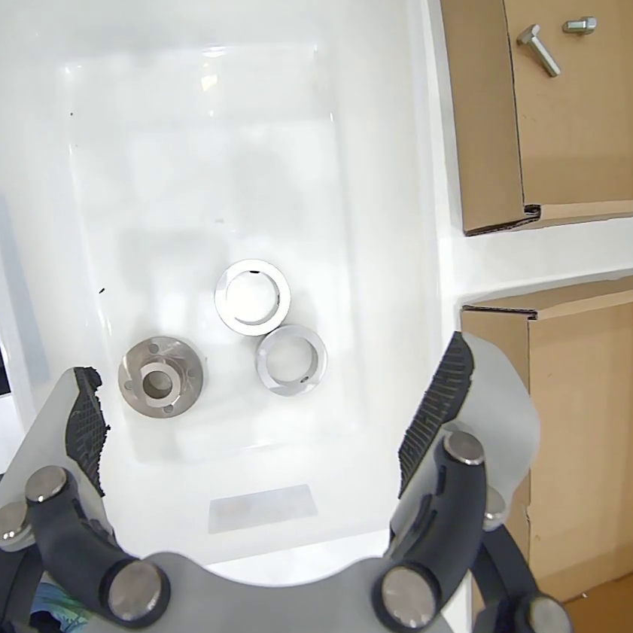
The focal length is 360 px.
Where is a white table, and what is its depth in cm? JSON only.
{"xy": [591, 254], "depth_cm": 27.8}
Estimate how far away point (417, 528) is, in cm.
7.0
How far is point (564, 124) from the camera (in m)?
0.26
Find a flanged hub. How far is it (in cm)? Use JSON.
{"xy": [188, 374], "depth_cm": 24.4}
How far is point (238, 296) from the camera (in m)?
0.25
